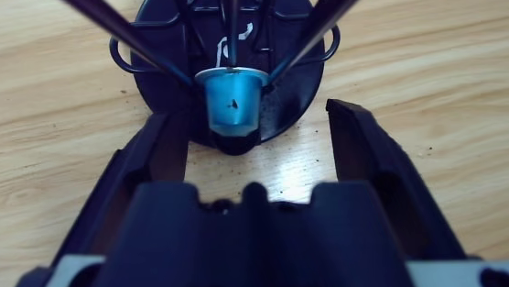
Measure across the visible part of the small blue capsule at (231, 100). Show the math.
Physical size ≈ 3.3 cm
Edge pixels: (231, 68), (231, 137)
Size in the image = 137 − 68 = 69 px
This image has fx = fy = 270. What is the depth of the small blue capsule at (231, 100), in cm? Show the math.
Depth = focal length × physical size / size in the image = 270 × 3.3 / 69 = 12.9 cm
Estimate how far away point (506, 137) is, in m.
0.18
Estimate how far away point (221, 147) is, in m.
0.14
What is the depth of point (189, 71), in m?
0.15
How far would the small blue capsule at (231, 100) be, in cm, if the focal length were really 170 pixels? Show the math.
Depth = focal length × physical size / size in the image = 170 × 3.3 / 69 = 8.1 cm
